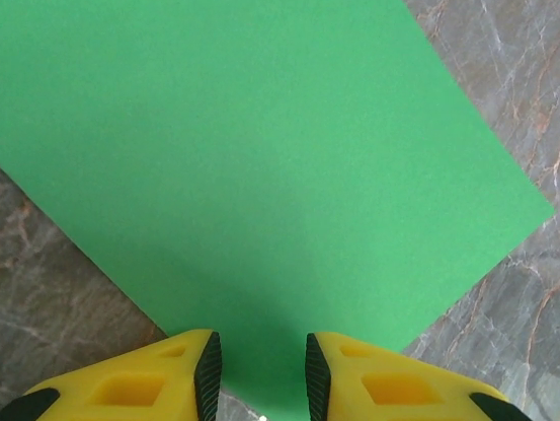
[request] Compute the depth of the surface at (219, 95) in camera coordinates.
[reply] 8.3 centimeters
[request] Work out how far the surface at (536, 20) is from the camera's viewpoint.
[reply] 16.3 centimeters
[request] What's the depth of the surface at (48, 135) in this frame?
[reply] 6.7 centimeters
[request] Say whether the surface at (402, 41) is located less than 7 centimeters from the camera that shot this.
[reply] No
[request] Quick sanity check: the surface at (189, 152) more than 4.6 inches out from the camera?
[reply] No
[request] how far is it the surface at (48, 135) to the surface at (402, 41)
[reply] 9.9 centimeters
